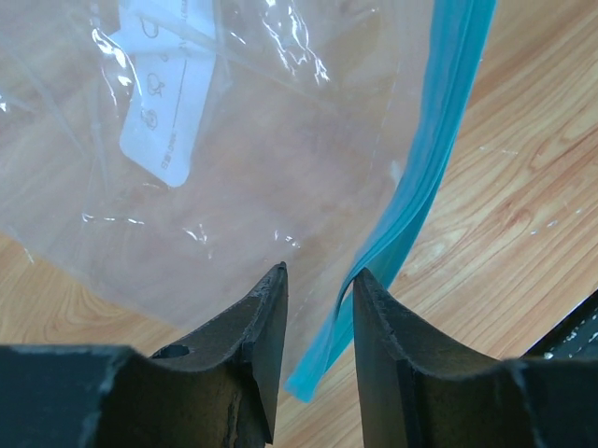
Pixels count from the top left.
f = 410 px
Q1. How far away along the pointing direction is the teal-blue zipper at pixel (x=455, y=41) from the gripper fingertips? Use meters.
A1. 0.132 m.

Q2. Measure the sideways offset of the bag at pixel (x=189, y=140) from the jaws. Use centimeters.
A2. Left by 6.9 cm.

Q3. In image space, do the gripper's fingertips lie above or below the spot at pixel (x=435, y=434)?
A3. Above.

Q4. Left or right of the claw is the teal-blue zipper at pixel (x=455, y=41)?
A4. Right.

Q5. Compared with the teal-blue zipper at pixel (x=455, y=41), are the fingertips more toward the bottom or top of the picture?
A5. Bottom.

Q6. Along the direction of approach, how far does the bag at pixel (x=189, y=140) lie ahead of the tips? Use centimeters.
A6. 8.6 cm.

